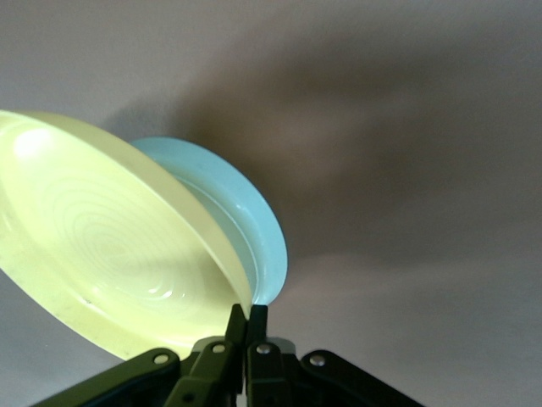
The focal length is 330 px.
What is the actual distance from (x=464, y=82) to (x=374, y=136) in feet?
0.160

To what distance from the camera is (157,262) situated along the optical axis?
0.540ft

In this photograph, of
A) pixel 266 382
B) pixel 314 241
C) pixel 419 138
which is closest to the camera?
pixel 266 382

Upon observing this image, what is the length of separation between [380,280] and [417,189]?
75mm

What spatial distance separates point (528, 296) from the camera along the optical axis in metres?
0.197

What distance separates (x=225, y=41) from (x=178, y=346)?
0.184m

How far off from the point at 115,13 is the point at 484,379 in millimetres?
358

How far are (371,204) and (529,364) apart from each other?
6.16 inches

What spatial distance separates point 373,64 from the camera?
166mm

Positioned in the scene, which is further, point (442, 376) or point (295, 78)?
point (442, 376)

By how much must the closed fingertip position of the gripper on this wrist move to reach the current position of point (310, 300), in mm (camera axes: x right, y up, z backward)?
(41, -18, -103)

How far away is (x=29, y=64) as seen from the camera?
248 millimetres

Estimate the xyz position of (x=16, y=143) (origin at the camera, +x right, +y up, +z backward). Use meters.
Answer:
(-0.112, 0.027, -0.141)

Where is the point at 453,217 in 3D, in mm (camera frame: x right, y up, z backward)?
(105, -7, -190)

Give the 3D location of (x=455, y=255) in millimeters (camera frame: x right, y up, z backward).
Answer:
(113, -31, -201)

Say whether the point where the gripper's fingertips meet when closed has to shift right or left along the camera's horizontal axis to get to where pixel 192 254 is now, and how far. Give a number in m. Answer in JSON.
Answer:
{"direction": "left", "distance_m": 0.027}

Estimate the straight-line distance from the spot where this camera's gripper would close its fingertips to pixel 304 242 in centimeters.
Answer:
8.8

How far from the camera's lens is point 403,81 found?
0.541ft

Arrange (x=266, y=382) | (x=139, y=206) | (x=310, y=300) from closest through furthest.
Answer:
(x=266, y=382) < (x=139, y=206) < (x=310, y=300)

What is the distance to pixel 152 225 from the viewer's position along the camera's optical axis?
0.148 meters

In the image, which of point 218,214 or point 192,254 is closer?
point 192,254

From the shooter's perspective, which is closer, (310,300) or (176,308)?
(176,308)

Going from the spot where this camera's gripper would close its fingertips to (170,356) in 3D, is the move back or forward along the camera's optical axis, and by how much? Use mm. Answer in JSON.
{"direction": "back", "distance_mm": 52}

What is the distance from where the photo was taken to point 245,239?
0.710 feet

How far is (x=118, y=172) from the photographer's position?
0.134 meters

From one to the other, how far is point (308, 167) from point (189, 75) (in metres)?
0.095

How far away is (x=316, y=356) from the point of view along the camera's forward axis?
0.361ft
